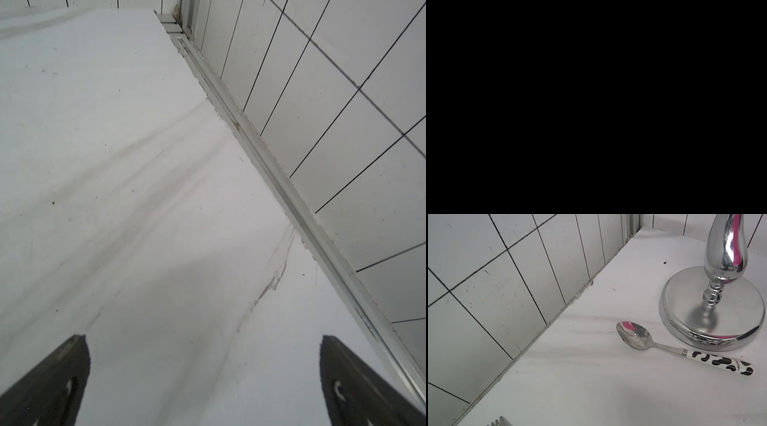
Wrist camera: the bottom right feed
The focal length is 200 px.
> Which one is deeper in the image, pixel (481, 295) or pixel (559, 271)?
Pixel (559, 271).
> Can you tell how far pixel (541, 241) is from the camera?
341 millimeters.
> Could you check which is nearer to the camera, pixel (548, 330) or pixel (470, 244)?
Pixel (470, 244).
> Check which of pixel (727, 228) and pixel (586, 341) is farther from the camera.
Pixel (586, 341).
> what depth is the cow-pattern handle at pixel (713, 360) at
233 millimeters.
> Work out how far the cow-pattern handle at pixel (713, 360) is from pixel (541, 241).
306 millimeters.
